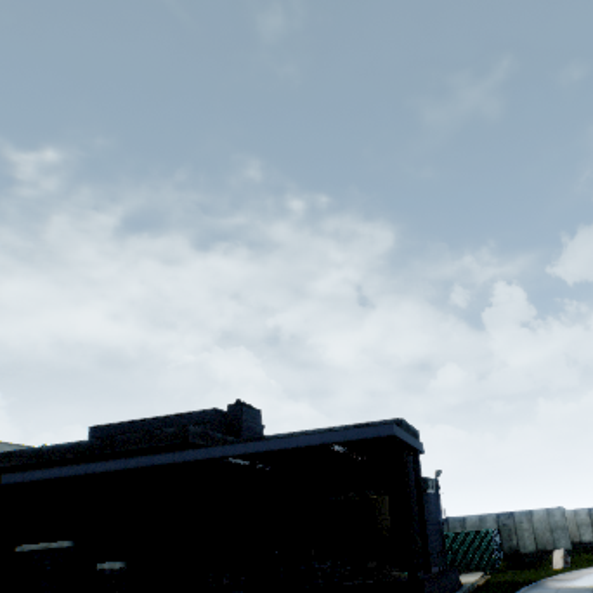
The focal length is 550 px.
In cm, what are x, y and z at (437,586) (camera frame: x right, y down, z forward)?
(536, 1074, 1950)

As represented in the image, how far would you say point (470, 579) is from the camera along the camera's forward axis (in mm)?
27463

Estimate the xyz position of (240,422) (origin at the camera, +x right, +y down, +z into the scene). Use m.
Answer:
(-2.36, 6.17, 27.33)

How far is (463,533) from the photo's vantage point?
110 ft

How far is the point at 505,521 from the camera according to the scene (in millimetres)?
38196

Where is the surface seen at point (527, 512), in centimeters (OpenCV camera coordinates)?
(1713, 1585, 3777)

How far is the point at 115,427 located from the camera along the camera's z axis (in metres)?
28.6

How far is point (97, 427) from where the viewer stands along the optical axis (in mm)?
29008

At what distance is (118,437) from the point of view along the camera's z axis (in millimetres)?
24129

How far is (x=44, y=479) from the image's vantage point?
23145 mm

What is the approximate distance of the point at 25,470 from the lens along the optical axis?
25469 millimetres

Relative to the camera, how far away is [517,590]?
21.7 meters
